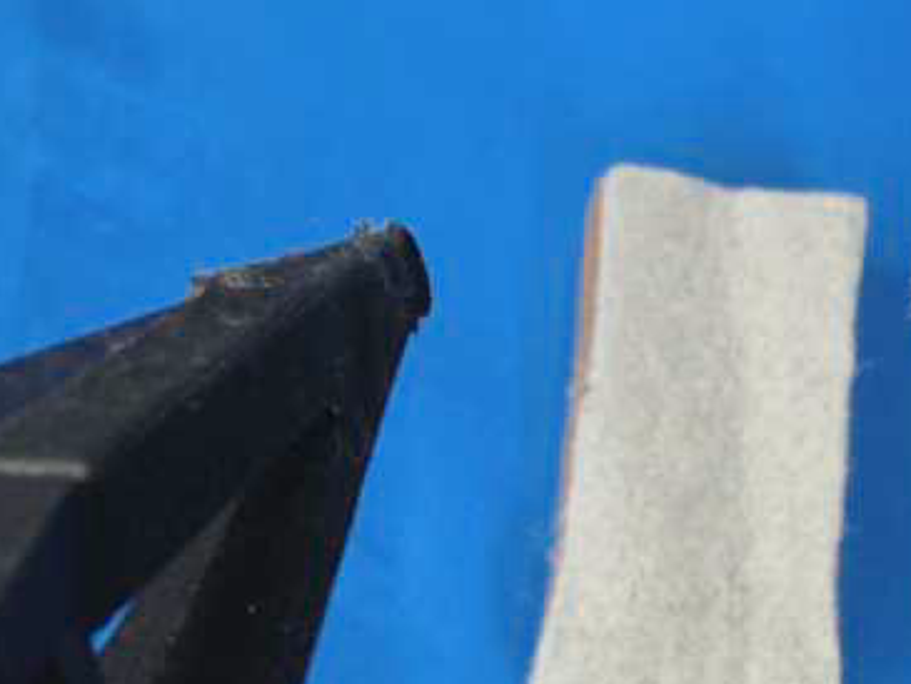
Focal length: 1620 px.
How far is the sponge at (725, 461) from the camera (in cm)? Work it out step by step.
Real span ≈ 5.4 cm
Edge pixels: (567, 442), (845, 477)
Span in pixels = √((845 − 567)² + (477 − 442)²) = 280 px
Depth = focal length × real span / span in pixels = 1620 × 5.4 / 280 = 31.2 cm
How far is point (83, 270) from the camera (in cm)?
33.6
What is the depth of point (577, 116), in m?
0.362
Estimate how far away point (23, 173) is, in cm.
34.4
